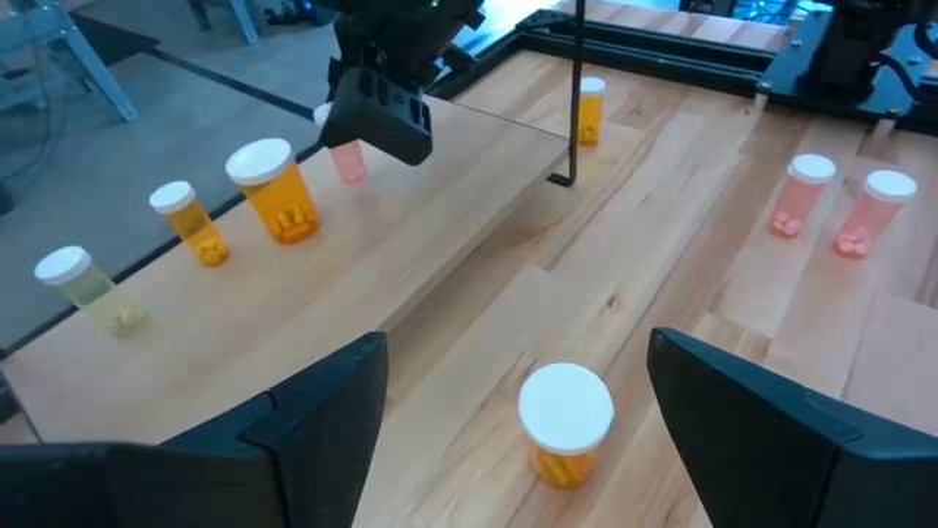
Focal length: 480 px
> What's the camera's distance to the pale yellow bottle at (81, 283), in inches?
About 11.3 in
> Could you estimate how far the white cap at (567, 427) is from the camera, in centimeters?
About 22.1 cm
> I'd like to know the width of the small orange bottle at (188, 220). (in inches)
About 0.9 in
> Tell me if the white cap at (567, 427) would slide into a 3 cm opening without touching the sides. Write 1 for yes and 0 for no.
0
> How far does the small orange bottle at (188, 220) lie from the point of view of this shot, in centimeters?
About 32.4 cm
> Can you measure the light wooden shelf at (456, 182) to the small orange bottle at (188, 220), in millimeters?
About 197 mm
